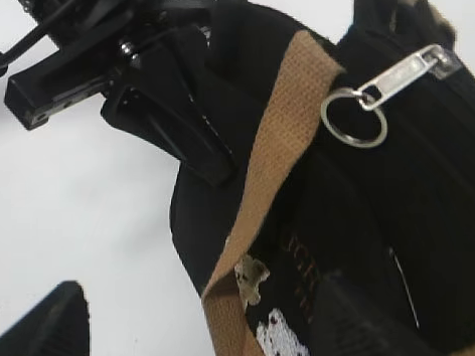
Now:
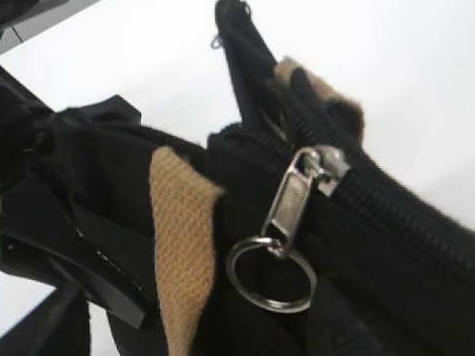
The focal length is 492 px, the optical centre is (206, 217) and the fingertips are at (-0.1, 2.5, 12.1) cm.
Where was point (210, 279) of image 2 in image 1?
[310, 137]
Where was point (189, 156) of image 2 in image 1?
[322, 41]
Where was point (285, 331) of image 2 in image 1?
[353, 190]
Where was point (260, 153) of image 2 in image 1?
[385, 45]
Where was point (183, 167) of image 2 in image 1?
[317, 47]
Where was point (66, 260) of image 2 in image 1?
[176, 119]
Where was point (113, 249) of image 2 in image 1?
[218, 115]
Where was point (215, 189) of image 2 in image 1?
[339, 67]
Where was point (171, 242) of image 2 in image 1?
[282, 107]
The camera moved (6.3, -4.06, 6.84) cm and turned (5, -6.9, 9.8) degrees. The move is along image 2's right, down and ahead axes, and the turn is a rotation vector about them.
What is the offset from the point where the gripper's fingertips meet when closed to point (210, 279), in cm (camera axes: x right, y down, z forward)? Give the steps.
Match in image 1: (310, 137)
Lens distortion: small
Corrected for the turn = (310, 137) rotated by (-5, 6.9, -9.8) degrees = (360, 157)
Shift in x = 360 - 210 = 150 px
Pixels from centre = 360 - 206 = 154 px
Depth = (focal length · move right - pixels from centre · move ahead) / shift = (492 · 6.3 - 154 · 6.84) / 150 = (3099.6 - 1053.36) / 150 = 2046.24 / 150 = 13.6 cm
Right of the camera = (x - centre x) · depth / focal length = (210 - 206) · 13.6 / 492 = 0.1 cm
Down from the camera = (y - centre y) · depth / focal length = (279 - 217) · 13.6 / 492 = 1.7 cm
Offset = (right, down, depth) - fingertips = (0.1, 1.7, 13.6) - (-0.1, 2.5, 12.1) = (0.2, -0.8, 1.5) cm
Between the fingers? no
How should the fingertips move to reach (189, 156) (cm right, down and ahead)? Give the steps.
Match in image 1: (322, 41)
Lens distortion: small
Corrected for the turn = (322, 41) rotated by (-5, 6.9, -9.8) degrees = (353, 61)
Shift in x = 353 - 189 = 164 px
Pixels from centre = 353 - 206 = 147 px
Depth = (focal length · move right - pixels from centre · move ahead) / shift = (492 · 6.3 - 147 · 6.84) / 164 = (3099.6 - 1005.48) / 164 = 2094.12 / 164 = 12.8 cm
Right of the camera = (x - centre x) · depth / focal length = (189 - 206) · 12.8 / 492 = -0.4 cm
Down from the camera = (y - centre y) · depth / focal length = (156 - 217) · 12.8 / 492 = -1.6 cm
Offset = (right, down, depth) - fingertips = (-0.4, -1.6, 12.8) - (-0.1, 2.5, 12.1) = (-0.3, -4.1, 0.7) cm
Between the fingers? no
